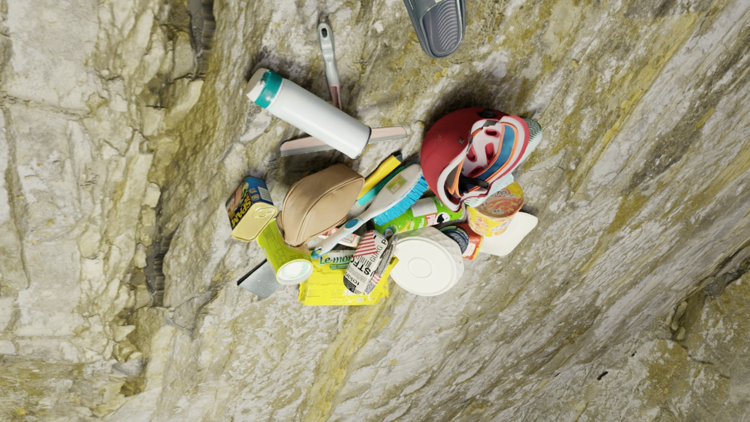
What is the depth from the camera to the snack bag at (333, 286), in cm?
132.4
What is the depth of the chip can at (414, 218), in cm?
127.9
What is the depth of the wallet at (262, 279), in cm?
128.1
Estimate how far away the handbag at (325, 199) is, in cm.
108.1
